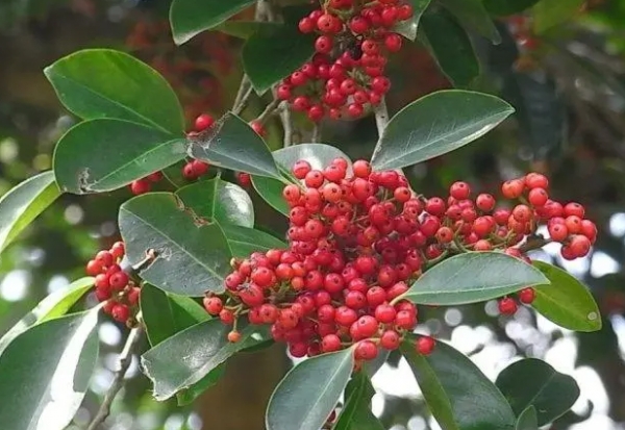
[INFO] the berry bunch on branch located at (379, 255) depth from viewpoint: 0.678 m
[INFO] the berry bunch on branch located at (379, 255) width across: 0.088 m
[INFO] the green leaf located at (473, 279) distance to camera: 0.638 m
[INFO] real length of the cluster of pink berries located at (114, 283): 0.038 m
